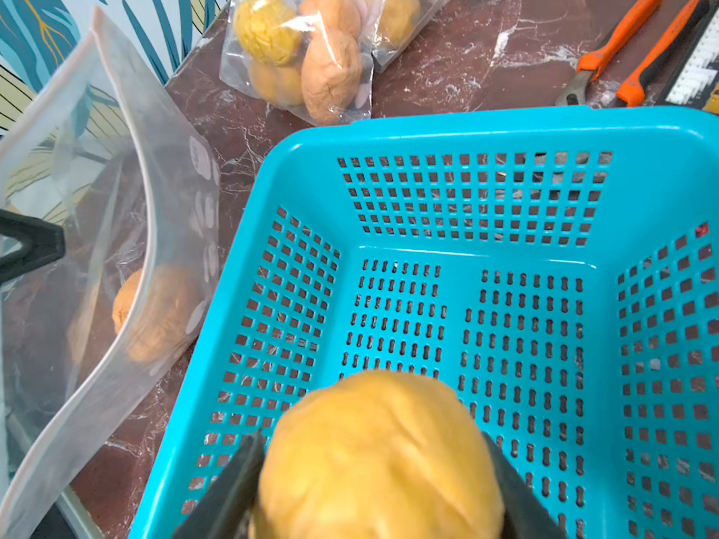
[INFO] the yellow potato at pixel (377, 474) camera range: 6.5cm
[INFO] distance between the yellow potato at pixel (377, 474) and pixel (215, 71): 58.0cm
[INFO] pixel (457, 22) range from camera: 38.2cm
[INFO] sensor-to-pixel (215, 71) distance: 50.9cm
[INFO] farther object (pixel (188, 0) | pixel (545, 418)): pixel (188, 0)
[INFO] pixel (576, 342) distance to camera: 23.7cm
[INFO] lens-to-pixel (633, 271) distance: 21.5cm
